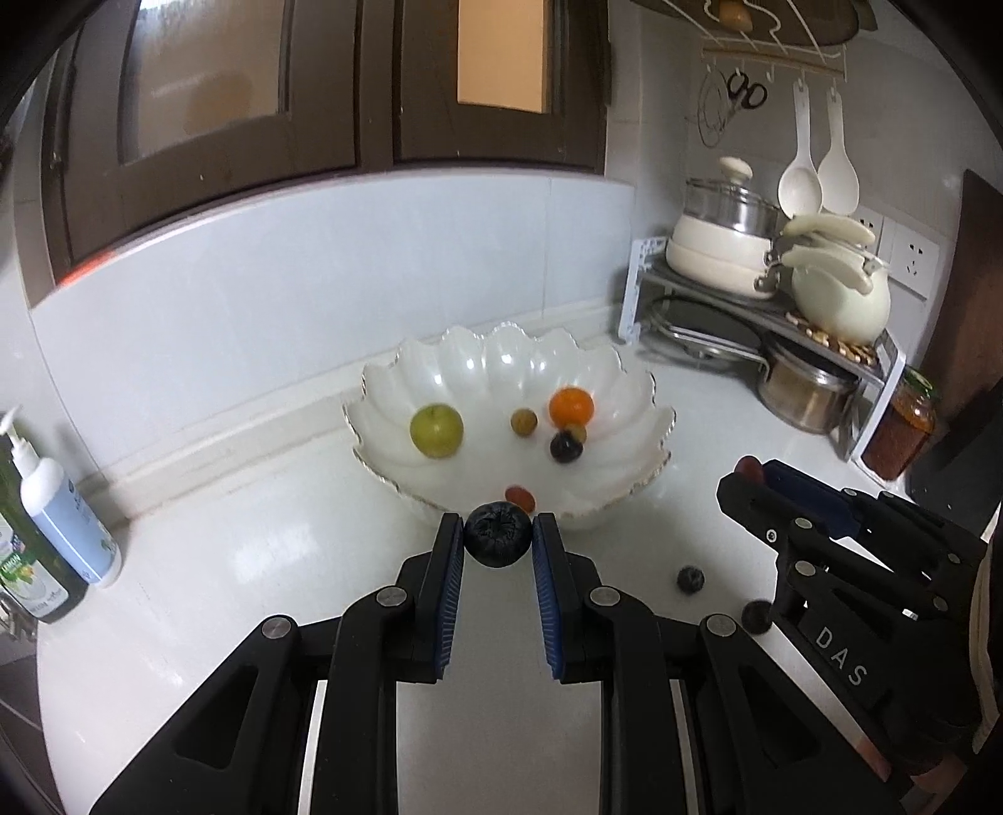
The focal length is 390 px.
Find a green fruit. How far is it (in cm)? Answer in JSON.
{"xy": [437, 430], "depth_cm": 32.8}
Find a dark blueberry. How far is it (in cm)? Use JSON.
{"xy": [497, 541], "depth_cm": 11.1}
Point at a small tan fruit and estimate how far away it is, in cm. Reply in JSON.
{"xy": [524, 420], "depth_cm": 36.9}
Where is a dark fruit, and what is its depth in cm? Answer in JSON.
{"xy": [757, 616], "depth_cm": 20.4}
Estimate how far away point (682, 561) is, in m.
0.27
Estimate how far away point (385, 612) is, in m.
0.07
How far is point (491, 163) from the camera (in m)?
0.41
